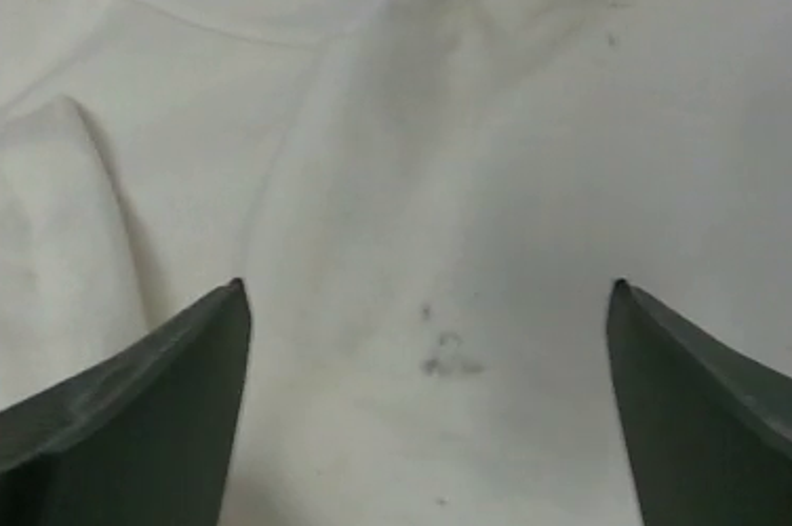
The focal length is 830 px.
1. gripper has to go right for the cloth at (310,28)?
No
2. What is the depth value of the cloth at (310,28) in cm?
Approx. 22.8 centimetres
